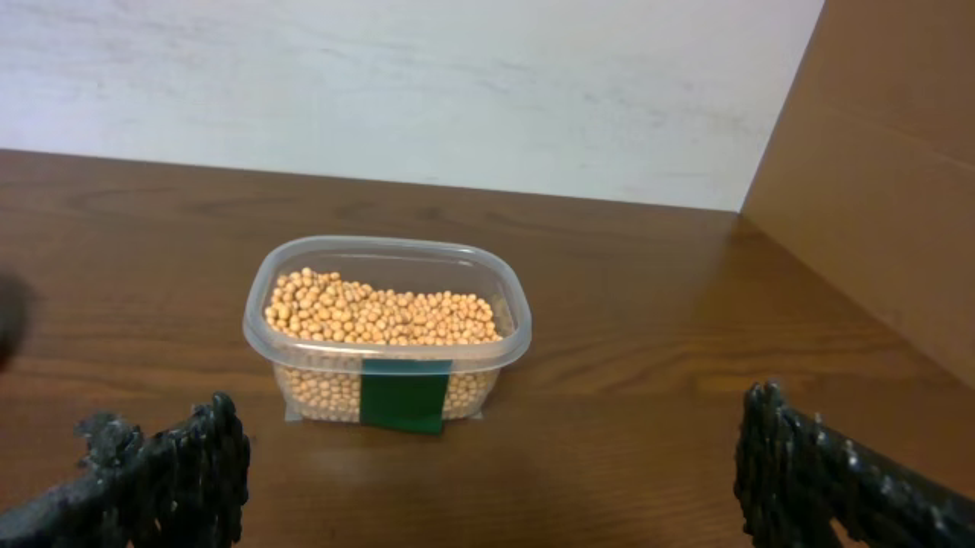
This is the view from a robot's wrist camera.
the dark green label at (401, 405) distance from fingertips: 0.195 m
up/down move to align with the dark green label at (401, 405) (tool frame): down by 0.114 m
